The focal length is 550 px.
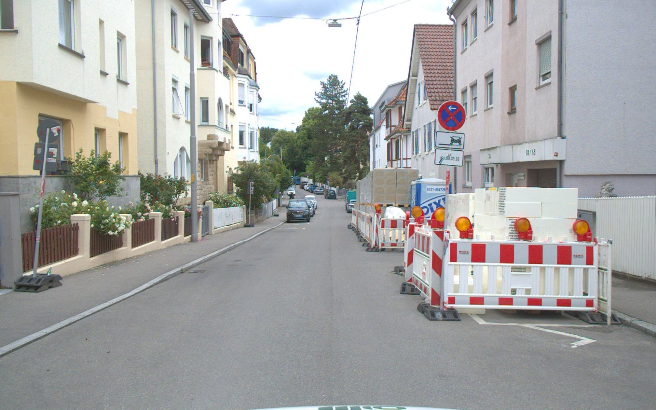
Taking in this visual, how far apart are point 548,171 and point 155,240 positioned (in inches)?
487

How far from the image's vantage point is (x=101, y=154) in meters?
18.5

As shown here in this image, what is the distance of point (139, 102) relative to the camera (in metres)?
25.0

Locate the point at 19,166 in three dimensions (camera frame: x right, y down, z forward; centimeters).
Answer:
(-756, -82, 1330)

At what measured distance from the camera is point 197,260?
49.1 feet

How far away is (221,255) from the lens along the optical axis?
1761 centimetres

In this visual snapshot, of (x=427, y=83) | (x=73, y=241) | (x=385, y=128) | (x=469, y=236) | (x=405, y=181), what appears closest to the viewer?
(x=469, y=236)

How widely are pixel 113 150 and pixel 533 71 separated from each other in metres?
13.9

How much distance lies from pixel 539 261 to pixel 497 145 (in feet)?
41.3

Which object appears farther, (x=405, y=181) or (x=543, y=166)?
(x=405, y=181)

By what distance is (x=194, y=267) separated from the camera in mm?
14137

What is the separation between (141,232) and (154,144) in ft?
32.7

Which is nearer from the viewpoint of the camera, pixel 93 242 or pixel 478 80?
pixel 93 242

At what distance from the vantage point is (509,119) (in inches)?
719

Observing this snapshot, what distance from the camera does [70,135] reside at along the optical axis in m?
16.1

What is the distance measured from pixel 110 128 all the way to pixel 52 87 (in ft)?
16.1

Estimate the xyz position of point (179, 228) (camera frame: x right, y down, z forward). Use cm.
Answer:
(-560, 93, 2015)

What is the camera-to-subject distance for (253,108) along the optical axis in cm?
5013

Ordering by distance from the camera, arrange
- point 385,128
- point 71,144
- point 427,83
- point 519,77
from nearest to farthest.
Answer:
point 71,144
point 519,77
point 427,83
point 385,128

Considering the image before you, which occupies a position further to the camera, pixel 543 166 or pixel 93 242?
pixel 543 166

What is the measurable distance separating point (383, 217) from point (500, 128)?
5105mm

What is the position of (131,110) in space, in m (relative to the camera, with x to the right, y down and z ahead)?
(-7.62, -3.29, 20.77)

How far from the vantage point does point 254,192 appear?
39838mm
